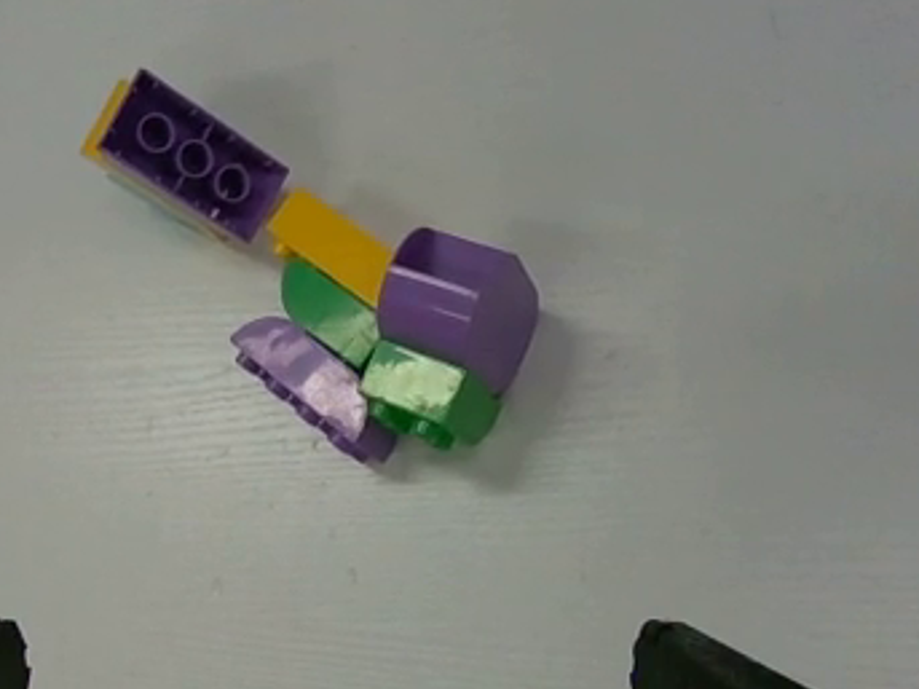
- If the robot must leave behind whichever item appears nearer the bottom of the photo, which of the yellow brick @ (x=312, y=231) or the green brick @ (x=424, y=398) does it take?
- The yellow brick
- Reading the image from its top edge downward, does the yellow brick @ (x=312, y=231) come after the purple lego brick @ (x=298, y=371)?
- No
